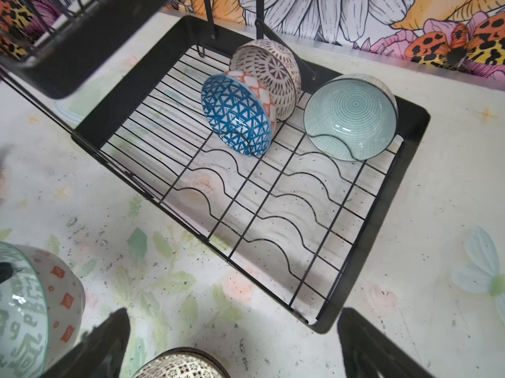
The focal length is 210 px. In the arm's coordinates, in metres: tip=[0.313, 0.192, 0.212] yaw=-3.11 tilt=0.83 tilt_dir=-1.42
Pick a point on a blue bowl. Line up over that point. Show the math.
Blue bowl: at (241, 122)
Where the gripper would land: (252, 296)
Gap right in the picture ≈ -0.008 m
Gap up in the picture ≈ 0.238 m
Picture right, in the arm's axes = (cos(yaw), sin(yaw)) = (cos(-3.11), sin(-3.11)) = (-1.000, -0.032)
Picture up, in the arm's axes = (-sin(yaw), cos(yaw)) = (0.032, -1.000)
Move = gap right × picture right + gap up × picture up = -0.008 × (-1.000, -0.032) + 0.238 × (0.032, -1.000) = (0.016, -0.238) m
Target = tip + move = (0.313, 0.192) + (0.016, -0.238) = (0.329, -0.046) m
Distance to move = √(0.016² + (-0.238)²) = 0.239 m
Lined up before moving (within 0.02 m)? 0.239 ≥ 0.02, so no
